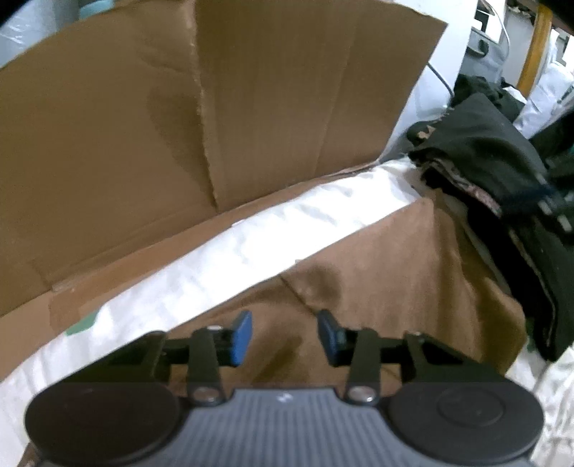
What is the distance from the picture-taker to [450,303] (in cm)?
19.1

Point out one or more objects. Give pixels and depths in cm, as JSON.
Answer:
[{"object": "brown shirt", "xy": [394, 272], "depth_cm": 20.9}, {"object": "white sheet", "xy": [222, 259], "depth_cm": 22.3}]

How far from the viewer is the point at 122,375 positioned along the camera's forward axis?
2.54 inches

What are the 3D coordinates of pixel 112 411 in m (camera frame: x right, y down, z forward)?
(-0.042, 0.038, 0.049)

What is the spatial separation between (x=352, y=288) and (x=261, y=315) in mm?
73

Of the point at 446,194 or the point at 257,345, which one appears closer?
the point at 257,345

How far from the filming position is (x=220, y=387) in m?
0.065

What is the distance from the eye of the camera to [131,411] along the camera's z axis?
0.167 feet

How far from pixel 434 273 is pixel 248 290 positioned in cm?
16.0

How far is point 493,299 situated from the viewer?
0.182 metres

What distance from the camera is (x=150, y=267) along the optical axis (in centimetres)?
24.1

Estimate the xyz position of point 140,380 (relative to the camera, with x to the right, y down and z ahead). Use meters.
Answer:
(-0.040, 0.035, 0.064)

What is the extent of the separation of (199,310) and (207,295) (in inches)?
0.54

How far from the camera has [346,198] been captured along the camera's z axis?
0.849 feet

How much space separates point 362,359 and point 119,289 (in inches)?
9.34

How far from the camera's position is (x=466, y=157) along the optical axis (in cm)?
22.0

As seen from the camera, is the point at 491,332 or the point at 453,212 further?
the point at 453,212
